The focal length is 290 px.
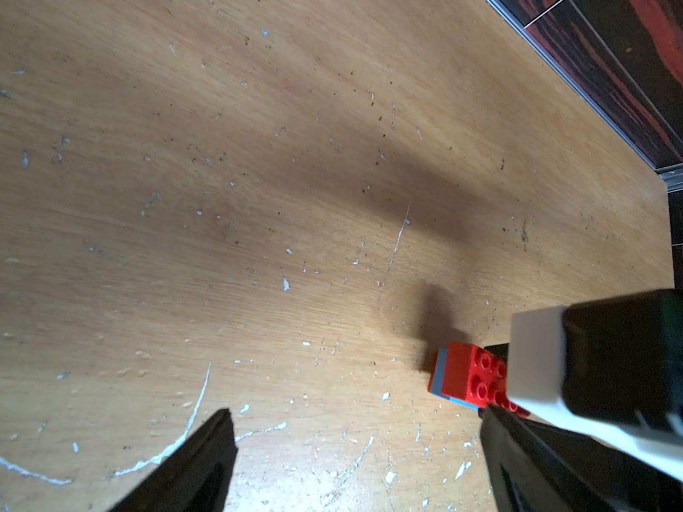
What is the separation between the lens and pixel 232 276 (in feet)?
0.578

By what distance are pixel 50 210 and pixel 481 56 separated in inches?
15.66

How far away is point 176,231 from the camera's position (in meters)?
0.166

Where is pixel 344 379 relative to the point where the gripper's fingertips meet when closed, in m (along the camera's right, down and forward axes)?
(-0.002, 0.030, 0.106)

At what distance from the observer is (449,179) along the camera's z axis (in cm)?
27.3

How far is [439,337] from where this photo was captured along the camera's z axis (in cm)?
24.5

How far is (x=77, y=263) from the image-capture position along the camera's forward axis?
0.146m

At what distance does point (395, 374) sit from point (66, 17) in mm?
280

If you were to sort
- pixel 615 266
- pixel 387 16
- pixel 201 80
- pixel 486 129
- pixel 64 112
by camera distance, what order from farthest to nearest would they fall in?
pixel 615 266
pixel 486 129
pixel 387 16
pixel 201 80
pixel 64 112

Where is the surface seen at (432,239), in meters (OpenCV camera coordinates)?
(0.082, -0.014, 0.253)

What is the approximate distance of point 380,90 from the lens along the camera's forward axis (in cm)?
24.7

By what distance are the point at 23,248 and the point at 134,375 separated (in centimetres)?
7.3

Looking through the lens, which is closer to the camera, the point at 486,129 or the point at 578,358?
the point at 578,358

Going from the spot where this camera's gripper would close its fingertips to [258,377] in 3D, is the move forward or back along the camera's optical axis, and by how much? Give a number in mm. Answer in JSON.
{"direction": "forward", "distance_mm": 81}

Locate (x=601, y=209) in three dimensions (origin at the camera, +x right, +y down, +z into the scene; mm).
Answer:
(398, -67, 422)

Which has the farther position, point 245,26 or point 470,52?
point 470,52

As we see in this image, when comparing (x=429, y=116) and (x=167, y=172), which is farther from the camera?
(x=429, y=116)

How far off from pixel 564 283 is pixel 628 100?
1.129 ft

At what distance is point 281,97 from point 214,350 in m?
0.162

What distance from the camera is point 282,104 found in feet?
0.670

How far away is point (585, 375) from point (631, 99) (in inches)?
24.19

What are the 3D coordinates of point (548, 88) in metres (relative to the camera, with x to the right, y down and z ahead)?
(0.288, -0.219, 0.388)

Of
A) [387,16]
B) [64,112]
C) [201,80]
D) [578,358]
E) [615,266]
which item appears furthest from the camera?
[615,266]

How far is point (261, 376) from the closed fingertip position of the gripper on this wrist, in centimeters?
10.0

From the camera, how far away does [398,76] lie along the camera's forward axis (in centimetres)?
25.9

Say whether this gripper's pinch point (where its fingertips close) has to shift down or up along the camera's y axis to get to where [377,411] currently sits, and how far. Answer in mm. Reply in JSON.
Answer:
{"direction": "down", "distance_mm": 55}

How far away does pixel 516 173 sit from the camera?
32.6cm
